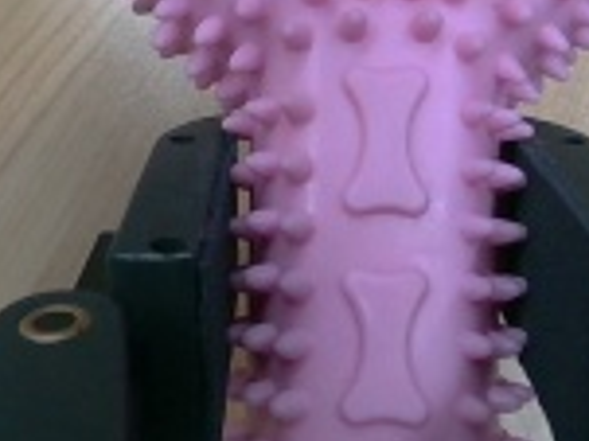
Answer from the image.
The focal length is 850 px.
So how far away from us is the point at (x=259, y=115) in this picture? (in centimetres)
about 8 cm

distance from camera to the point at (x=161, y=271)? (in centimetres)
about 7 cm

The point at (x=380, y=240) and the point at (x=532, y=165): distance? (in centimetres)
about 2 cm

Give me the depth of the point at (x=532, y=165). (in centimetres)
about 9 cm

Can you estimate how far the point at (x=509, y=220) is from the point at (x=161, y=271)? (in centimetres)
about 4 cm

